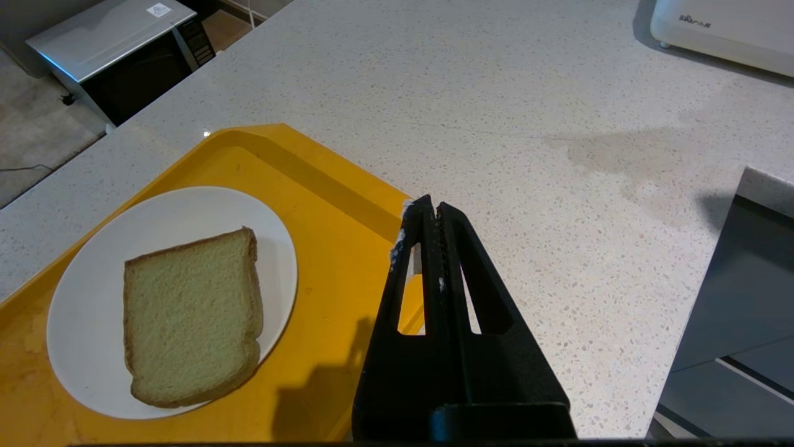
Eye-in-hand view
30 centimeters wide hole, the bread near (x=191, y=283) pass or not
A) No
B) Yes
B
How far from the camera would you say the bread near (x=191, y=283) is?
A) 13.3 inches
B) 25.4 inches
A
